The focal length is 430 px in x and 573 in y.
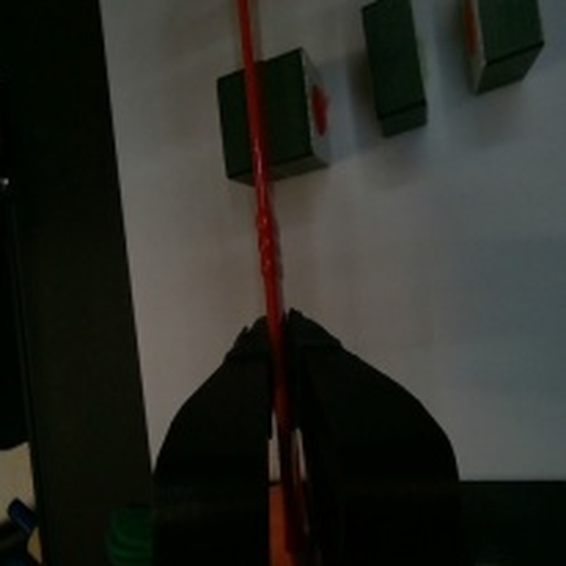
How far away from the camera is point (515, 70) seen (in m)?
0.187

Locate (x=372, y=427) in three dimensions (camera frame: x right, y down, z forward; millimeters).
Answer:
(16, 20, 80)

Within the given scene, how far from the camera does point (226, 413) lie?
3.37 inches

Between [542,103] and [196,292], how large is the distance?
194 mm

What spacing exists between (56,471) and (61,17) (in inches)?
9.58

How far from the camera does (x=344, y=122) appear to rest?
23.1 cm

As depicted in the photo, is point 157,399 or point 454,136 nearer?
point 454,136

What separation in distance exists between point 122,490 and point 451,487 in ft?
0.867

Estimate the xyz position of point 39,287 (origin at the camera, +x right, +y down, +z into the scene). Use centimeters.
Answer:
(-17.8, 0.2, 30.4)

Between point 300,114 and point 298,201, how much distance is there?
0.169 ft

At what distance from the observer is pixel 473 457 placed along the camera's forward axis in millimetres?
214

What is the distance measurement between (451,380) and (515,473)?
0.043 m

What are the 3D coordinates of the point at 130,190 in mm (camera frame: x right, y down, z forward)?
(-100, -45, 276)

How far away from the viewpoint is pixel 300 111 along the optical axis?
0.634ft

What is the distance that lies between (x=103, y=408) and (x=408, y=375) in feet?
0.658

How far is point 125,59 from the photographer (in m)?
0.275

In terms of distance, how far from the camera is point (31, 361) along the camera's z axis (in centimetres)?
30.9

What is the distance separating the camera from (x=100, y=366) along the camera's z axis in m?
0.288

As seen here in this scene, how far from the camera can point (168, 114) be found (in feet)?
0.870

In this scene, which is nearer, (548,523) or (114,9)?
(548,523)

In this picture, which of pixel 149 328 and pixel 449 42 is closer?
pixel 449 42
